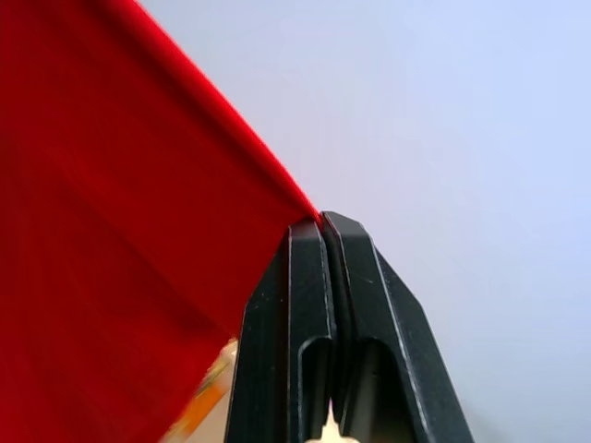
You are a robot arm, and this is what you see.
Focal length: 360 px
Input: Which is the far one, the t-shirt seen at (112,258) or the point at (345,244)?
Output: The t-shirt seen at (112,258)
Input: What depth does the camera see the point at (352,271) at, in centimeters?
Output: Around 6.8 centimeters
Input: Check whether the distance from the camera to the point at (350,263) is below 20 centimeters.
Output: Yes
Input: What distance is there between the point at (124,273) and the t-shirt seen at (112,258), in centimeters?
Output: Around 0.6 centimeters
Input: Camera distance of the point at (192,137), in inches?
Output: Around 3.6 inches
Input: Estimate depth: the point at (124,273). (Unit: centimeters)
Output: Around 11.9 centimeters
